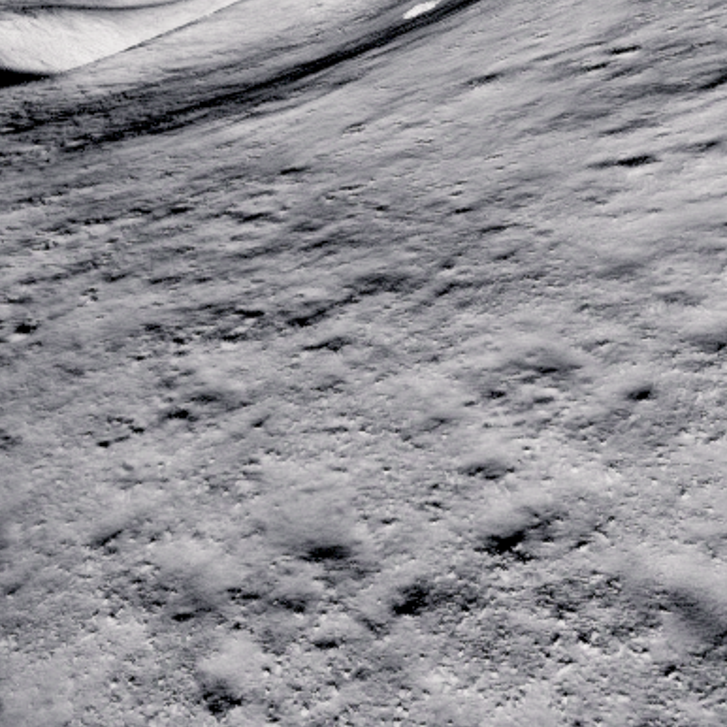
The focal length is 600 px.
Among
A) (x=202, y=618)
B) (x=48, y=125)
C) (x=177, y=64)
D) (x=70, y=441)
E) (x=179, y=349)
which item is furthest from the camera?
(x=177, y=64)

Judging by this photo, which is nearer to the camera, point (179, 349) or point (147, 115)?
point (179, 349)

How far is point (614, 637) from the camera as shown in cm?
634

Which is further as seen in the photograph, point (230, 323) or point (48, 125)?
point (48, 125)

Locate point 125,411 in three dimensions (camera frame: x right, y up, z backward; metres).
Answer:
(-4.48, -0.83, -11.47)

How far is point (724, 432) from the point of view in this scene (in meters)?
7.49

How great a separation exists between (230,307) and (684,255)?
8898 mm

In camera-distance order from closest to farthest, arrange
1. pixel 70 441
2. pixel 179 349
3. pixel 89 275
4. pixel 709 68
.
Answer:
1. pixel 70 441
2. pixel 179 349
3. pixel 709 68
4. pixel 89 275

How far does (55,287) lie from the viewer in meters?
16.8

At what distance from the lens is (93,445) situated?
11.0 m

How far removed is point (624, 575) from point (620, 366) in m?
3.09

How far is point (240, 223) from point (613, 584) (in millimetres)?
13128

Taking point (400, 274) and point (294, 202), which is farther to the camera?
point (294, 202)

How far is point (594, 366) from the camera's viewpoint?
8.84 m

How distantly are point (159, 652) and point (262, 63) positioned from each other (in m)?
43.3

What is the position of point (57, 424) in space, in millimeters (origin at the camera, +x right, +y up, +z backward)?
(-5899, -1105, -11777)

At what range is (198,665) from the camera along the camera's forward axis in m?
7.43

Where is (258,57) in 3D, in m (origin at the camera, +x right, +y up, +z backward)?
(-8.18, 23.95, -44.57)

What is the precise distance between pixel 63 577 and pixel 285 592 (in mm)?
3549

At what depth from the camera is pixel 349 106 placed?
828 inches

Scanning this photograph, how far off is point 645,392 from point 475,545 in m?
3.13

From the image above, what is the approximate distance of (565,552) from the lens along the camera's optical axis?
23.3 ft

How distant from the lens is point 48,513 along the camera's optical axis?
33.0 feet
